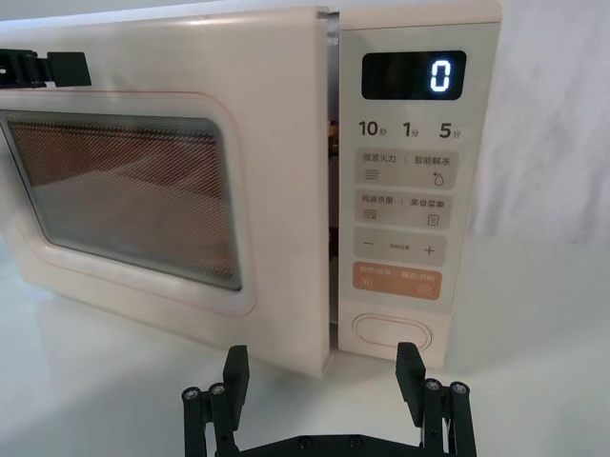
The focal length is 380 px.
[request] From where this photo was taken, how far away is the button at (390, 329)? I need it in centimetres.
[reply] approx. 27.6 cm
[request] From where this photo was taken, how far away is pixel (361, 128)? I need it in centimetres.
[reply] approx. 21.9 cm
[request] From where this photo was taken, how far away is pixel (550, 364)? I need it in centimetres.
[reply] approx. 29.9 cm
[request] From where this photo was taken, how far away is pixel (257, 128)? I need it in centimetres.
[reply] approx. 21.0 cm
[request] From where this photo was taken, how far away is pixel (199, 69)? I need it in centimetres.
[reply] approx. 20.6 cm
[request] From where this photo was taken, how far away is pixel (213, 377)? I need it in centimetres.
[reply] approx. 30.0 cm
